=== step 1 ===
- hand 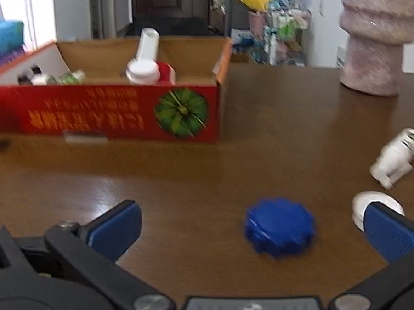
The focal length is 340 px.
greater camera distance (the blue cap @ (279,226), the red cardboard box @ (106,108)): the red cardboard box
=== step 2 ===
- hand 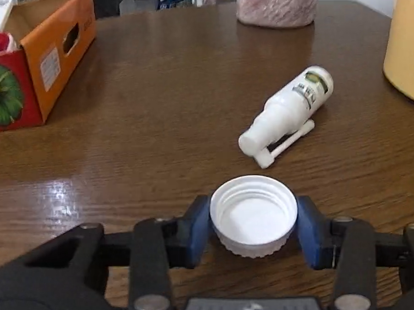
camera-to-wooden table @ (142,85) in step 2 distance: 30 cm
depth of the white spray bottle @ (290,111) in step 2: 22 cm
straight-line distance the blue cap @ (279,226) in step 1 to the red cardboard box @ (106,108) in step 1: 23 cm
